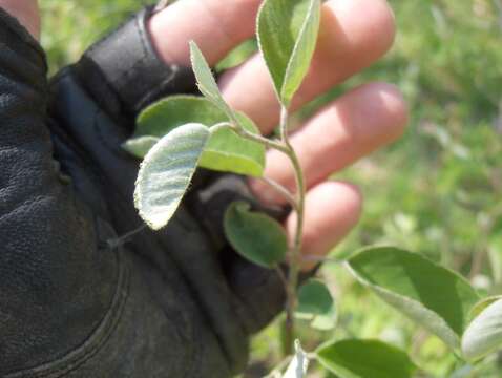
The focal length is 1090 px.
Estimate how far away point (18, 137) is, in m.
0.297
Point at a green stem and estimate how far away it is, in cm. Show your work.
Pixel: (297, 232)
Edges: (283, 106), (291, 350)
Size in the image = √((291 − 283)² + (350 − 106)²) = 244 px
True size ≈ 7.3 cm
Distance = focal length × true size ÷ size in the image = 1090 × 7.3 ÷ 244 = 32.6 cm
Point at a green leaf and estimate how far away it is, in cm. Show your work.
Pixel: (417, 289)
Edges: (356, 254), (467, 319)
Size in the image = √((467 − 356)² + (319 − 254)²) = 129 px
True size ≈ 3.5 cm
Distance = focal length × true size ÷ size in the image = 1090 × 3.5 ÷ 129 = 29.6 cm
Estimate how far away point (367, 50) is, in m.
0.344
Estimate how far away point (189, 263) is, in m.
0.354
